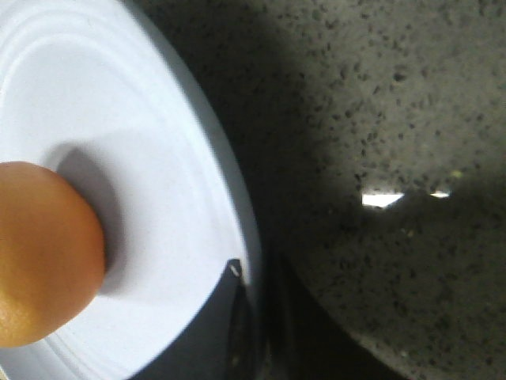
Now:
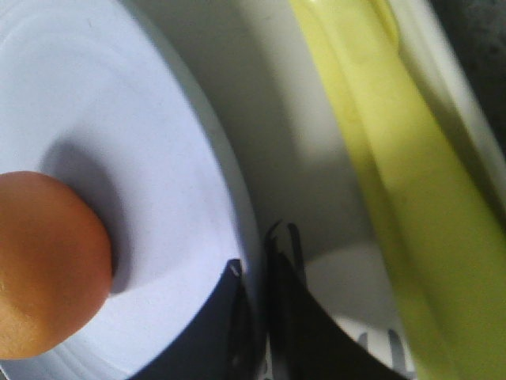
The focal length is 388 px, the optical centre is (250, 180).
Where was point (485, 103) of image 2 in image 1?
out of view
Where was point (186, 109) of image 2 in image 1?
moved
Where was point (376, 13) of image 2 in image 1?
out of view
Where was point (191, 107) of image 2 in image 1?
moved
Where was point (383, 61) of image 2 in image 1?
out of view
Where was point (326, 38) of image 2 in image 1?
out of view
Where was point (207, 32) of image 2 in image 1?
out of view
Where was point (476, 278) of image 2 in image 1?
out of view
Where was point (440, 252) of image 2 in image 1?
out of view
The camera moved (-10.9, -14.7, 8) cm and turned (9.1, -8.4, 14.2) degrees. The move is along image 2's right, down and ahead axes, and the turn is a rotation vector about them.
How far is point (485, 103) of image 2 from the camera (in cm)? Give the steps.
Match in image 1: out of view, so can't triangulate
Depth by eye ≈ 8.8 cm
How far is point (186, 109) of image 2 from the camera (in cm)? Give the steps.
Match in image 1: it moved, so can't triangulate
Depth by eye ≈ 10.7 cm
